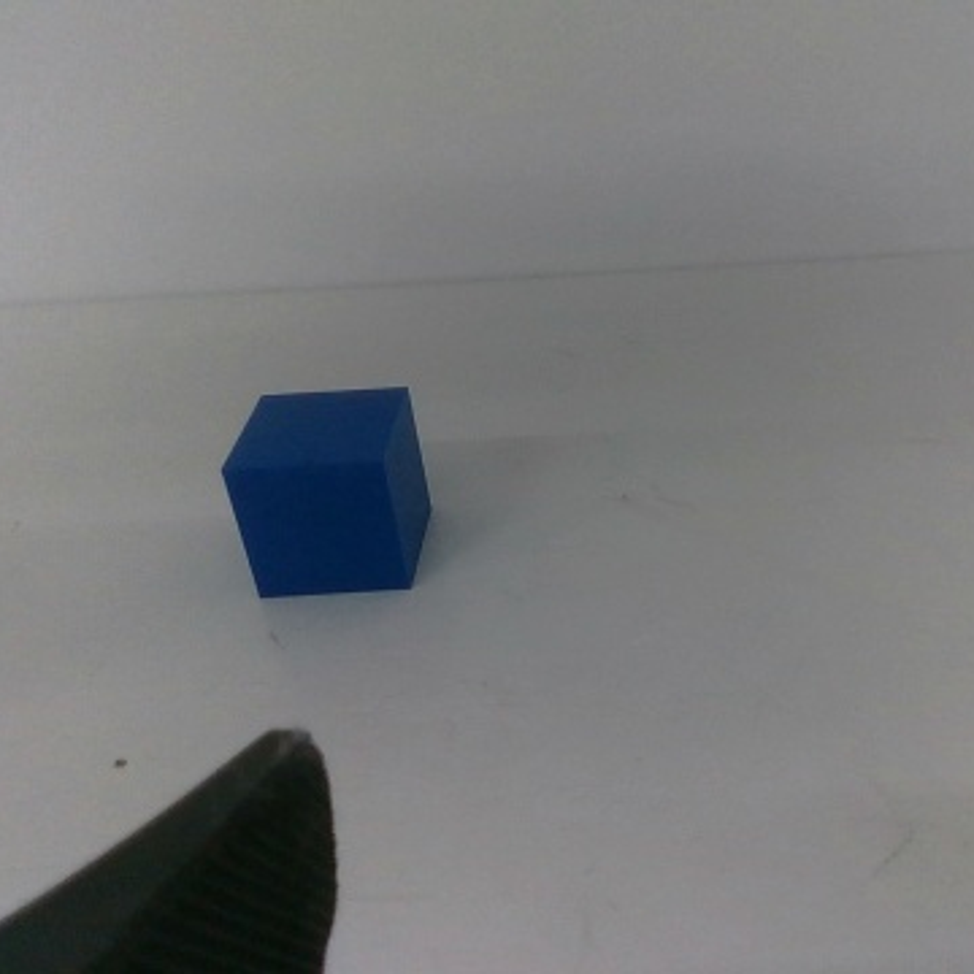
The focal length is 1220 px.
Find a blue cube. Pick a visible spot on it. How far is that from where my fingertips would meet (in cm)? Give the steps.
Where the fingertips would meet: pixel (707, 810), depth ≈ 11.9 cm
Blue cube: pixel (323, 469), depth ≈ 38.2 cm
Forward = object depth - fingertip depth = 38.2 - 11.9 = 26.3 cm
Right of the fingertips ≈ -10.5 cm
Down from the fingertips ≈ -3.6 cm
Straight-line distance = √(forward² + right² + down²) = √(26.3² + (-10.5)² + (-3.6)²) = 28.5 cm
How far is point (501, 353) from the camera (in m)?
0.561
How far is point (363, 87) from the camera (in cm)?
60.5
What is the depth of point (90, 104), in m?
0.612
